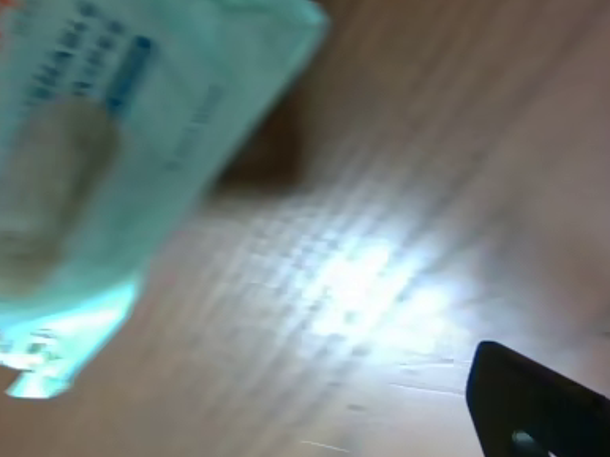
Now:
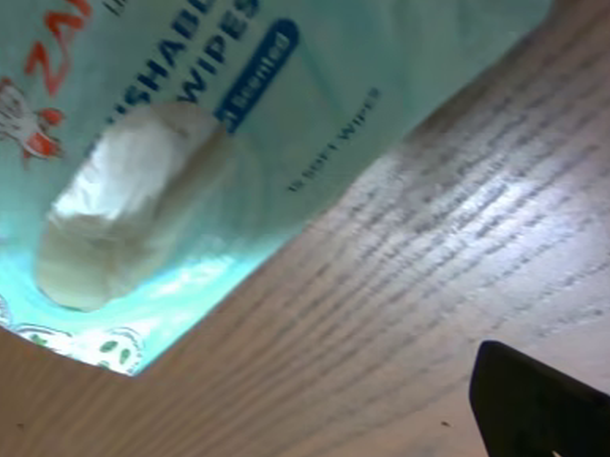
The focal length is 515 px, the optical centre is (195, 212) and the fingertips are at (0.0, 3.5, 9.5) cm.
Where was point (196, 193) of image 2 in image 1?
[97, 170]
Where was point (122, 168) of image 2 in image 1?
[37, 151]
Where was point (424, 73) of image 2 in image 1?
[250, 75]
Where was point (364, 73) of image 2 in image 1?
[206, 72]
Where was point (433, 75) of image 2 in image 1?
[257, 76]
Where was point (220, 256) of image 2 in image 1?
[123, 237]
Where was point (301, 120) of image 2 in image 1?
[166, 108]
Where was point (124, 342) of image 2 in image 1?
[47, 344]
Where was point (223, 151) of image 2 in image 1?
[112, 132]
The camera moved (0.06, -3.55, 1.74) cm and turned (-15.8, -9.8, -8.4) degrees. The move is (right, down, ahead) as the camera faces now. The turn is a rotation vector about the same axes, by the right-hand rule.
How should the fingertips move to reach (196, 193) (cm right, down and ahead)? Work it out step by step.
In image 1: (97, 170)
Lens distortion: small
Without the rotation = (97, 170) rotated by (15.8, 9.8, 8.4) degrees = (201, 14)
Shift in y = 14 - 193 = -179 px
Pixels from centre = 14 - 212 = -198 px
Depth = (focal length × move down - pixels from centre × move ahead) / shift = (515 × (-3.55) - (-198) × 1.74) / (-179) = (-1828.25 - (-344.52)) / (-179) = -1483.73 / (-179) = 8.3 cm
Right of the camera = (x - centre x) × depth / focal length = (196 - 195) × 8.3 / 515 = 0.0 cm
Down from the camera = (y - centre y) × depth / focal length = (193 - 212) × 8.3 / 515 = -0.3 cm
Offset = (right, down, depth) - fingertips = (0.0, -0.3, 8.3) - (0.0, 3.5, 9.5) = (0.0, -3.8, -1.2) cm
Would closing now pinch that exact spot? no
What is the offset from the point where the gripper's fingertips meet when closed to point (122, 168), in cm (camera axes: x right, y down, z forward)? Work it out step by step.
In image 1: (37, 151)
Lens distortion: small
Without the rotation = (37, 151) rotated by (15.8, 9.8, 8.4) degrees = (143, -14)
Shift in y = -14 - 168 = -182 px
Pixels from centre = -14 - 212 = -226 px
Depth = (focal length × move down - pixels from centre × move ahead) / shift = (515 × (-3.55) - (-226) × 1.74) / (-182) = (-1828.25 - (-393.24)) / (-182) = -1435.01 / (-182) = 7.9 cm
Right of the camera = (x - centre x) × depth / focal length = (122 - 195) × 7.9 / 515 = -1.1 cm
Down from the camera = (y - centre y) × depth / focal length = (168 - 212) × 7.9 / 515 = -0.7 cm
Offset = (right, down, depth) - fingertips = (-1.1, -0.7, 7.9) - (0.0, 3.5, 9.5) = (-1.1, -4.2, -1.6) cm
Would closing now pinch that exact spot? no
